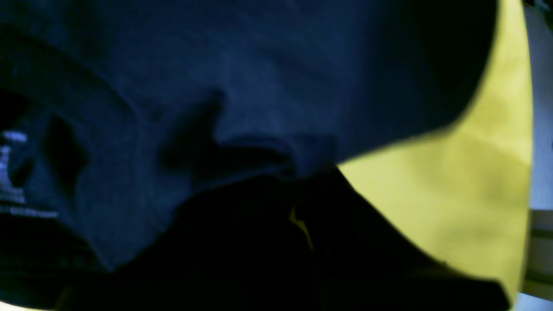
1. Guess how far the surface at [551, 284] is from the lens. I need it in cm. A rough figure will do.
It's about 11 centimetres away.
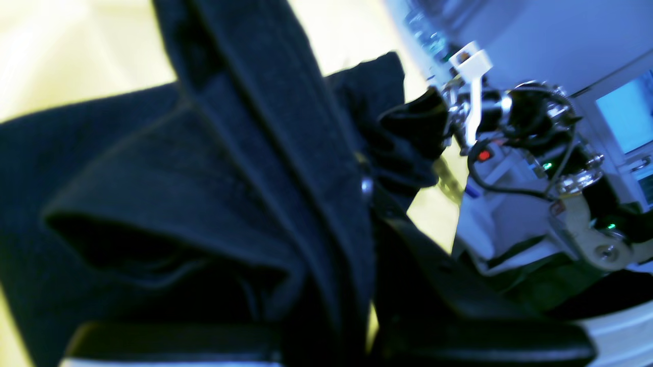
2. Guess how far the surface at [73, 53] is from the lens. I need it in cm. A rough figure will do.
It's about 16 centimetres away.
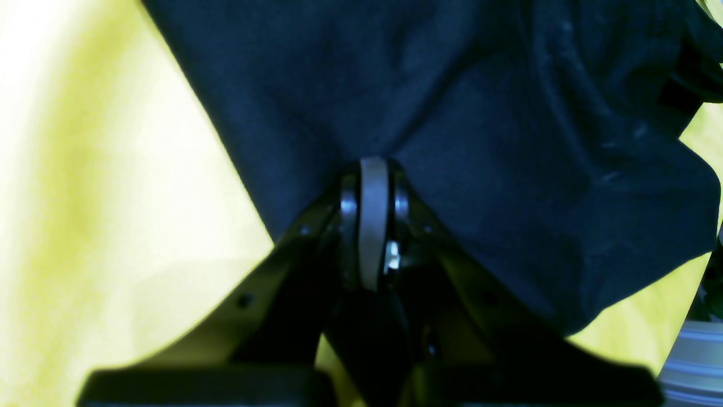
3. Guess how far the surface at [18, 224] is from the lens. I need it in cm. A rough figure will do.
It's about 9 centimetres away.
